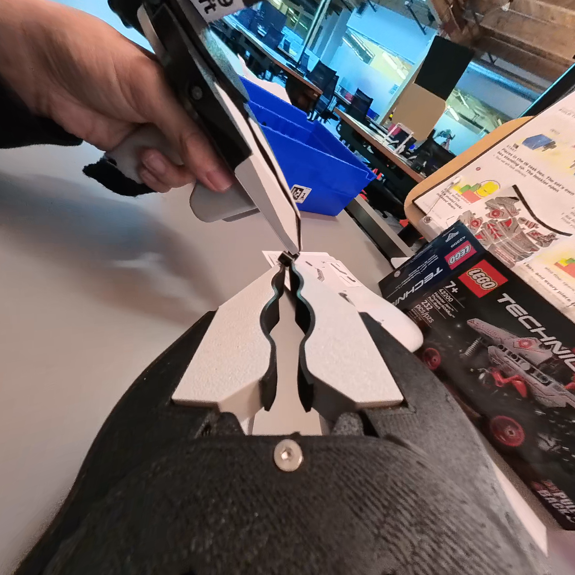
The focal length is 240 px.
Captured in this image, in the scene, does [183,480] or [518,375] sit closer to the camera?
[183,480]

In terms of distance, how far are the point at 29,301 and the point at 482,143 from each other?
595 mm

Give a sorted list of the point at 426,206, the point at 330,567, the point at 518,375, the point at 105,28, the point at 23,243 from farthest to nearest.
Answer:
the point at 426,206 > the point at 518,375 > the point at 23,243 > the point at 105,28 > the point at 330,567

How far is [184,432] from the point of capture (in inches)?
2.24

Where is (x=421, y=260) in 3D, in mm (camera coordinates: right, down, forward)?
(186, -38, 334)

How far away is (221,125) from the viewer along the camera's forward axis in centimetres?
12.4

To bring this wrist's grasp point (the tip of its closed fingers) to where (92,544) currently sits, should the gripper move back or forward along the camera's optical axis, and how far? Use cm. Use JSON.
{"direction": "back", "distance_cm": 11.4}

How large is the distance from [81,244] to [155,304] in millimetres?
73

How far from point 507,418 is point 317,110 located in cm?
550.3

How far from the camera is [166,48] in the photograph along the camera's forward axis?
0.115m

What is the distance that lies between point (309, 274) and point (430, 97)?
81.86 inches

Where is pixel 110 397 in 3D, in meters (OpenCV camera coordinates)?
(-0.099, 0.061, 0.135)

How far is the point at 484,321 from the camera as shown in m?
0.257

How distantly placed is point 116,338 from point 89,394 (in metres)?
0.035

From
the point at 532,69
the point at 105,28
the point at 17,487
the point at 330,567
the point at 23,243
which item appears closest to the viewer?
the point at 330,567

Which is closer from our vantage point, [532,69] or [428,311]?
[428,311]

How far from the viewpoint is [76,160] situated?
9.35 inches

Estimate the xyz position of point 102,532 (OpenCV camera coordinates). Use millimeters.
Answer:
(-31, 41, 40)

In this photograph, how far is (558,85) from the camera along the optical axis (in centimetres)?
56.8

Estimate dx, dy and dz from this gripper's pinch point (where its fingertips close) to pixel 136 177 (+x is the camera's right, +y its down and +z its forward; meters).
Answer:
(-0.111, -0.066, 0.024)

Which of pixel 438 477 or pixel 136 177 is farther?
pixel 136 177

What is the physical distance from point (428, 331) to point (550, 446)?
147 millimetres

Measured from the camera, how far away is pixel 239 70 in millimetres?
612

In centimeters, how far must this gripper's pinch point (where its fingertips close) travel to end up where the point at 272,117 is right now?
44.7

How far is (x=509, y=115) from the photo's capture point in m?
4.848

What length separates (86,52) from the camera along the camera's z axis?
12.3 centimetres

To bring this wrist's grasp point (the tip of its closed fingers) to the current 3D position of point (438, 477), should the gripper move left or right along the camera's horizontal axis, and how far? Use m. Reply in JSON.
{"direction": "right", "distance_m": 0.029}
